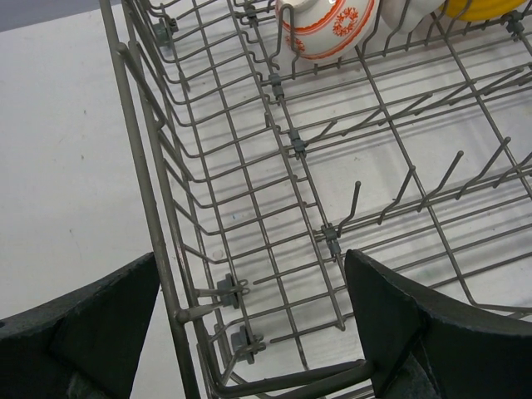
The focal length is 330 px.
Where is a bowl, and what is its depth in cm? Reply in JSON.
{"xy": [329, 27], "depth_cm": 31.9}
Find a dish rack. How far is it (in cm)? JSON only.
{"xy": [267, 139], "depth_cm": 37.1}
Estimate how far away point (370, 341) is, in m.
0.114
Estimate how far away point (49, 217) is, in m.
0.363
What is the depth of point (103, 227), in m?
0.357
